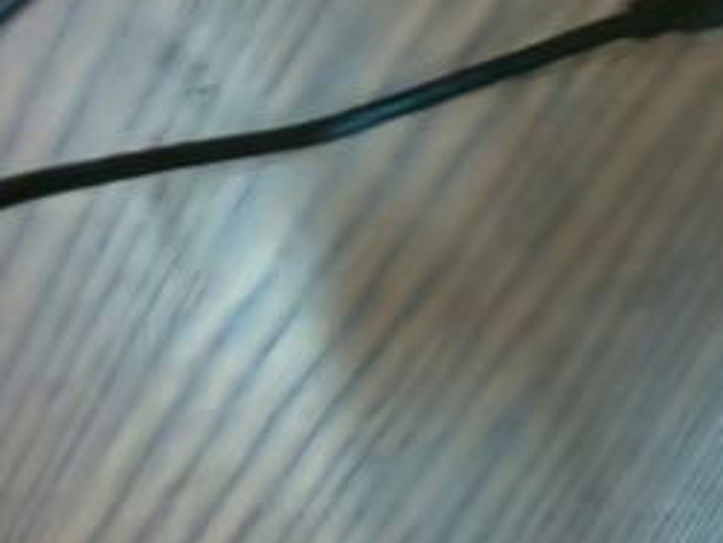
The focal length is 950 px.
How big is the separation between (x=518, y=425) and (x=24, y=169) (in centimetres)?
11.7

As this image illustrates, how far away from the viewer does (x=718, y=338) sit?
19.9cm

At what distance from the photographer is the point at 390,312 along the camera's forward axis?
20.6 cm

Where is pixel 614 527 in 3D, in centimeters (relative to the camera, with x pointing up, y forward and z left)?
(-5.8, 20.7, -5.7)

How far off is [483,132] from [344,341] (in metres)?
0.05

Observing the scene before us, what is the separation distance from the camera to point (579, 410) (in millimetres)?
204

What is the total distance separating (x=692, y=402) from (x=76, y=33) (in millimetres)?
152

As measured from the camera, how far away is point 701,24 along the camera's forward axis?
191 millimetres

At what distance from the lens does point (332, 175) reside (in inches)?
7.99

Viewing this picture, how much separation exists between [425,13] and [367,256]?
5.3cm

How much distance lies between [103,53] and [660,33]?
115 mm

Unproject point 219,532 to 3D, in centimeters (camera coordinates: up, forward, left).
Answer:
(-5.8, 21.6, 3.0)

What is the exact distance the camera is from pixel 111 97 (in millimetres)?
205

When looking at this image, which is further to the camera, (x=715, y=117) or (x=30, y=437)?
(x=30, y=437)

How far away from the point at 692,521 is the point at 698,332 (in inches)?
1.73

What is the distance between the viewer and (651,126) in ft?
0.64

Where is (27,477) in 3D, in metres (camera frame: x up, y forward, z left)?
(-0.045, 0.218, 0.070)

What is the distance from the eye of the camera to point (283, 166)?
8.02 inches

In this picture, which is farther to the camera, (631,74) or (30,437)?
(30,437)

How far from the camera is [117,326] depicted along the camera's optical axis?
0.21 m

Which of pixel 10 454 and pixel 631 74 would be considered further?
pixel 10 454
